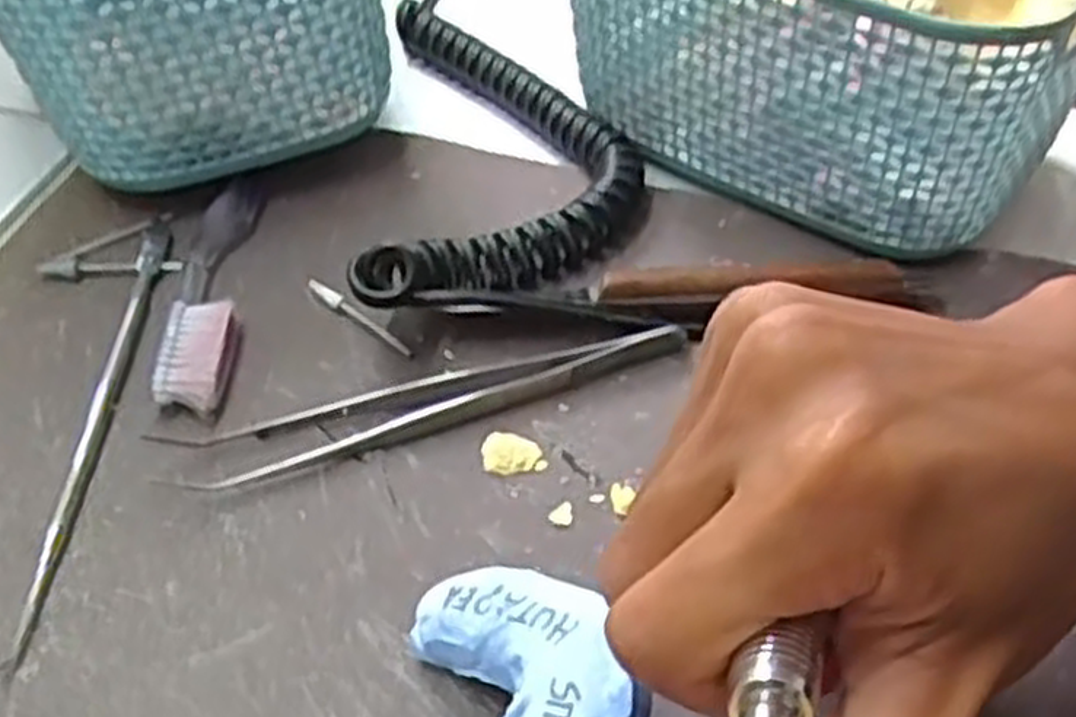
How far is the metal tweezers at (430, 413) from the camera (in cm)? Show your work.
Opposite edges: (188, 489), (679, 327)
True span across the view ~ 14.0 cm
Apparent span = sqrt((679 - 188)**2 + (489 - 327)**2) = 517 px
Focal length ~ 1130 px
Distance = focal length * true span / apparent span = 1130 * 14.0 / 517 = 30.6 cm
